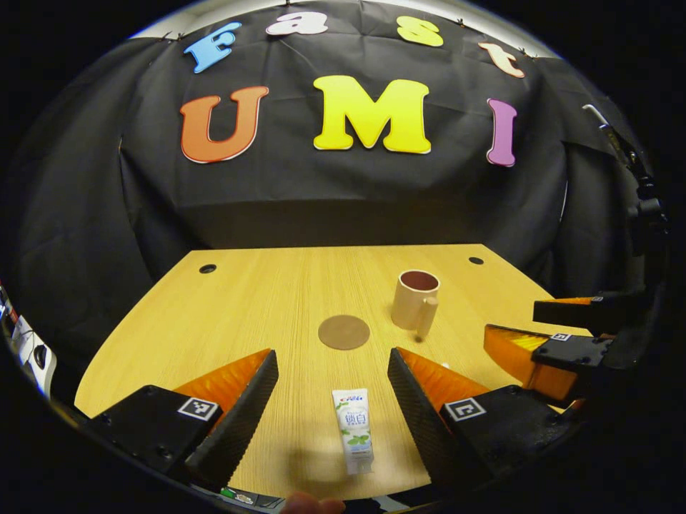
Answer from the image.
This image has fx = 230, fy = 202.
- Tell me the distance between the camera and the white toothpaste tube seen at (351, 427).
- 197 mm
- Tell me the distance between the camera and the beige cup seen at (414, 300).
- 347 mm
- Tell me the distance between the camera and the wooden desk seen at (254, 300).
- 433 mm
